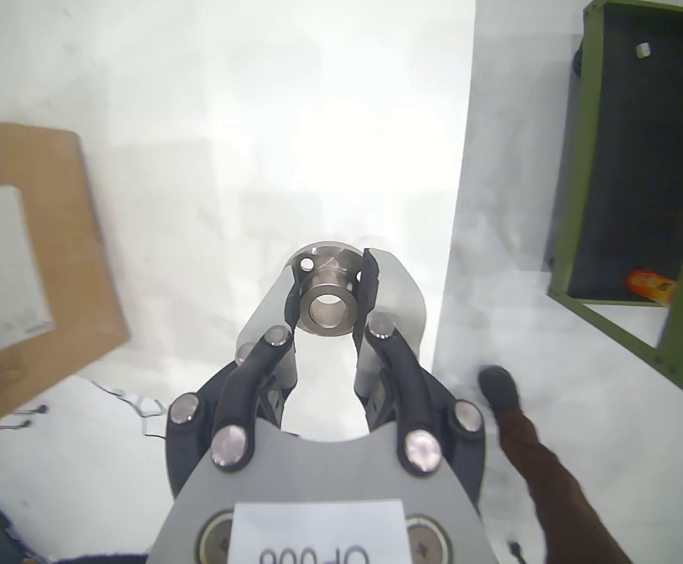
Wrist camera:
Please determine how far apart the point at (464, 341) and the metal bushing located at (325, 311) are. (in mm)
approximately 844 millimetres

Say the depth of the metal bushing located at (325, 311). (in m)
approximately 0.130 metres

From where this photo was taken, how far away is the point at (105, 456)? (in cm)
approximately 154.0 centimetres

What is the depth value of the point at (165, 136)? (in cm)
approximately 22.1 centimetres

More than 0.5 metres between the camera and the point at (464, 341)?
yep

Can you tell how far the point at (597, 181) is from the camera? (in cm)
approximately 51.9 centimetres

